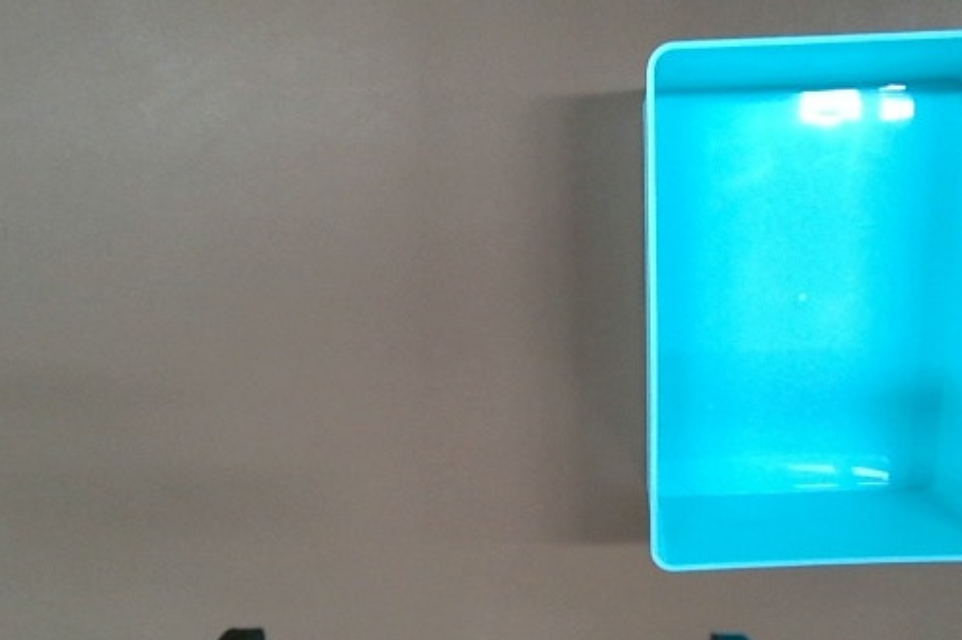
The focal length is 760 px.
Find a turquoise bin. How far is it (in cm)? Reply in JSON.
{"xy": [857, 189], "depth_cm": 52.9}
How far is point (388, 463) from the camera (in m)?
0.579
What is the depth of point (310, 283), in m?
0.550
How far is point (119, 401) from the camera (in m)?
0.572
